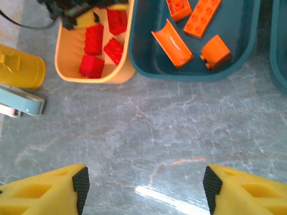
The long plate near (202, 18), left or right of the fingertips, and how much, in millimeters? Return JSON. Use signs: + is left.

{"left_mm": -89}

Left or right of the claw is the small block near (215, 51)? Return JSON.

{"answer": "right"}

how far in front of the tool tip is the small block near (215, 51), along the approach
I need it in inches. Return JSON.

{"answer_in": 7.2}

